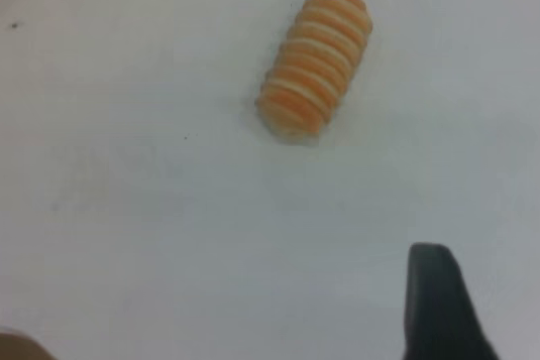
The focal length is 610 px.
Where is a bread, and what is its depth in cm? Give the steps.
Pixel: (306, 84)
Endpoints: (280, 46), (350, 81)
Apparent size = √((350 - 280)² + (81 - 46)²) = 78 px
True size ≈ 6.1 cm
Distance = focal length · true size / apparent size = 610 · 6.1 / 78 = 47.7 cm
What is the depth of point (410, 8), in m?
0.562
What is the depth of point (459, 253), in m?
0.449
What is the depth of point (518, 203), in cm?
47.5
